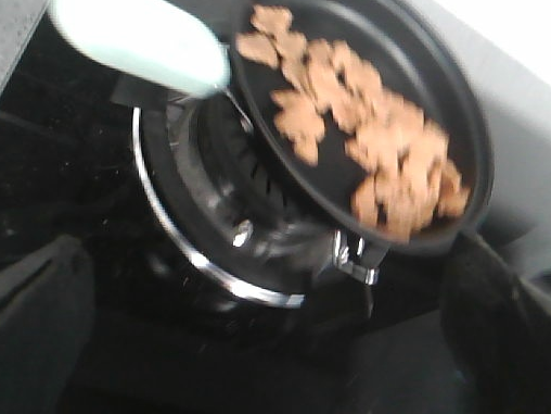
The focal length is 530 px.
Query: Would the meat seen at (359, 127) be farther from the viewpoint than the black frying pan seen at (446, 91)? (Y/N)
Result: N
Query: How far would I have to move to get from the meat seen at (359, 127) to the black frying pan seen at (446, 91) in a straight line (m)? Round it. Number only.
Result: 0.08
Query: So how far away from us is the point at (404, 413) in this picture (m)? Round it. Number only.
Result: 0.32
